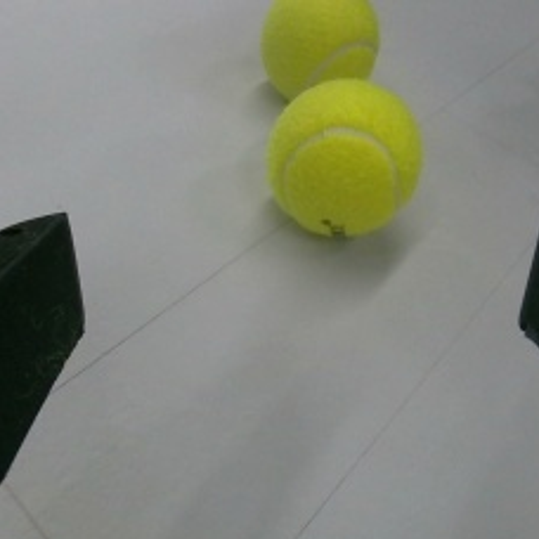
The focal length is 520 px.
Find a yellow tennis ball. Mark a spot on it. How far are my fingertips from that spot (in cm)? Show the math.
Where the fingertips would meet: at (292, 261), depth ~ 10.8 cm
Yellow tennis ball: at (320, 31), depth ~ 25.6 cm
Ahead = object depth - fingertip depth = 25.6 - 10.8 = 14.8 cm
Right of the fingertips ~ 2.1 cm
Down from the fingertips ~ -12.1 cm
Total distance = sqrt(ahead**2 + right**2 + down**2) = sqrt(14.8**2 + 2.1**2 + (-12.1)**2) = 19.2 cm
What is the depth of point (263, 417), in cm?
18.2
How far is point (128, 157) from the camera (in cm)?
25.6
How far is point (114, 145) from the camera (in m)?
0.260
